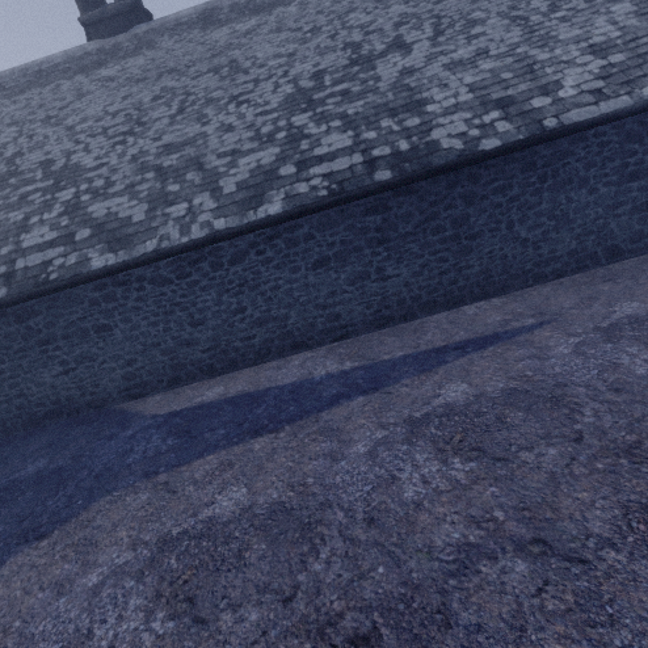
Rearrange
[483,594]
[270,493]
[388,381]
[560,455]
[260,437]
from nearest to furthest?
1. [483,594]
2. [560,455]
3. [270,493]
4. [260,437]
5. [388,381]

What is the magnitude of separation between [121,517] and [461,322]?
6.35m

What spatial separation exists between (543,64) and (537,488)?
8.26 metres

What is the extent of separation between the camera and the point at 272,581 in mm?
4119

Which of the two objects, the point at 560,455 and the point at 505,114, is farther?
the point at 505,114

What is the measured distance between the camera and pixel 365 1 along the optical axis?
1065cm

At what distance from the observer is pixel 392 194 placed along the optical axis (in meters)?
7.92

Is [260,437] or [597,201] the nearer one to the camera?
[260,437]

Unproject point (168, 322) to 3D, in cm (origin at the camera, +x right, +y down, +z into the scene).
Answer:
(-322, -7, 866)

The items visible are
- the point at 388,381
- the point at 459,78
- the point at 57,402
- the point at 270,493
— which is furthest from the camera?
the point at 57,402

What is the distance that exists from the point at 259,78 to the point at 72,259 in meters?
6.15

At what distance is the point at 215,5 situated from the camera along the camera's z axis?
39.2 feet

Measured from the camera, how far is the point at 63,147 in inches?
404

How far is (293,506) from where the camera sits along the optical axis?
492cm

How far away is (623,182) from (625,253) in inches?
55.6

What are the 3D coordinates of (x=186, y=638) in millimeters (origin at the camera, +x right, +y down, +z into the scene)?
(-1203, 2732, 3858)

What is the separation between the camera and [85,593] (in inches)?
183

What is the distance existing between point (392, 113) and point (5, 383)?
9976mm

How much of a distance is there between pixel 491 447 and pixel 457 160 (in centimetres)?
518

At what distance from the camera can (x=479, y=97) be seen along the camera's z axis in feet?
26.7

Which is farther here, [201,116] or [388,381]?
[201,116]

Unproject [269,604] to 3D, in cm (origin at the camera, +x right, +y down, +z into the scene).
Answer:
(-49, 248, 392)

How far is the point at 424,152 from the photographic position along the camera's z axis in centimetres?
779
